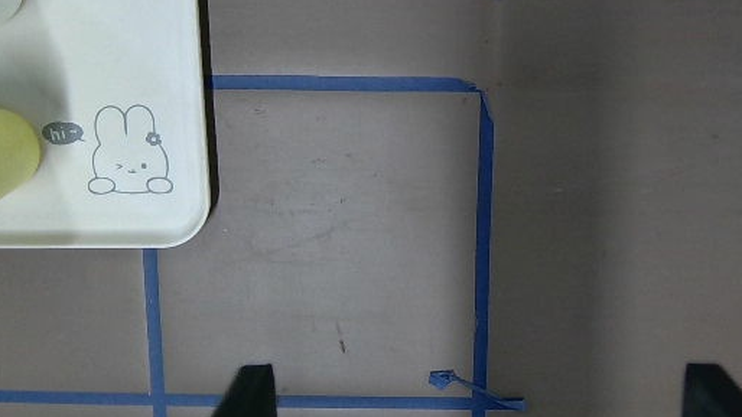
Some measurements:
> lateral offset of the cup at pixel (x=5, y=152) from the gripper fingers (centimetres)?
28.3 centimetres to the left
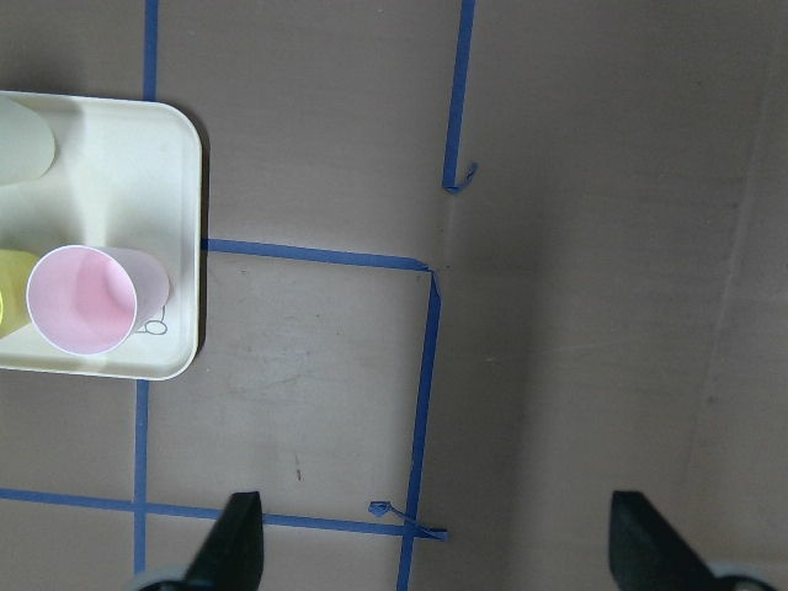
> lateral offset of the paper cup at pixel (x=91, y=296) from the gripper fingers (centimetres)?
25.7 centimetres to the left
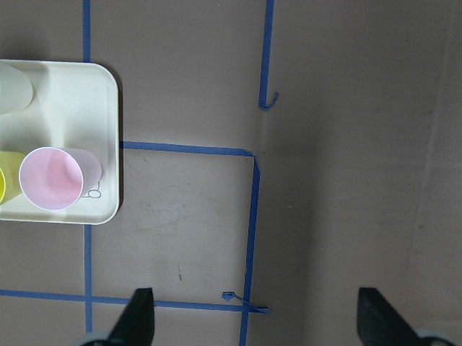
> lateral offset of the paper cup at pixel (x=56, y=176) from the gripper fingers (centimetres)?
25.4 centimetres to the left
